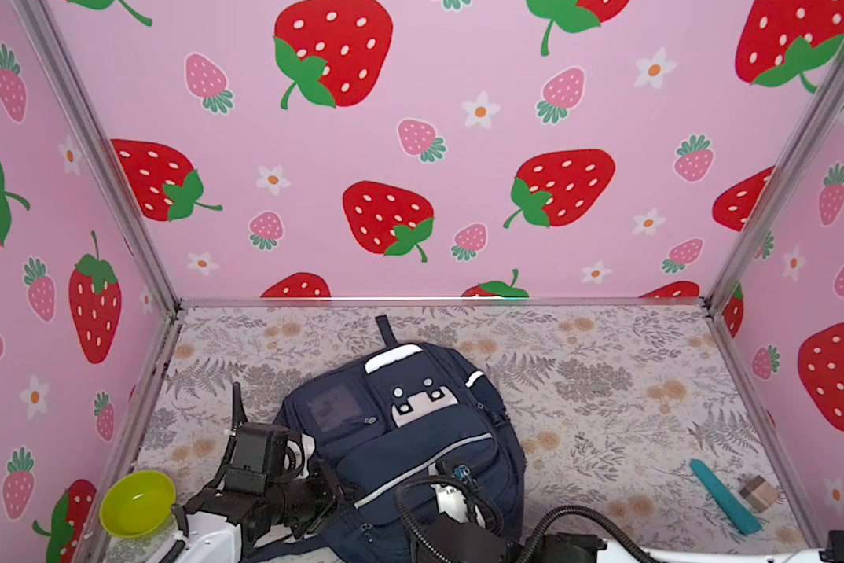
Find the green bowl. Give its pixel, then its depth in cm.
(131, 503), 92.1 cm
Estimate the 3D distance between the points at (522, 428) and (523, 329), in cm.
24.4
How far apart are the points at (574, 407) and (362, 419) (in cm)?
39.9
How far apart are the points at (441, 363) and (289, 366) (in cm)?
30.6
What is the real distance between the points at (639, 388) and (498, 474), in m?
0.411
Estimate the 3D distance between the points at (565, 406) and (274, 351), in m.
0.582
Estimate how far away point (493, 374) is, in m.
1.123
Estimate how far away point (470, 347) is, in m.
1.162
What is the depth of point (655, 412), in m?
1.069
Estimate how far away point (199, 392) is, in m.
1.097
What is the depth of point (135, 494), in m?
0.943
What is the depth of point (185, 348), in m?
1.169
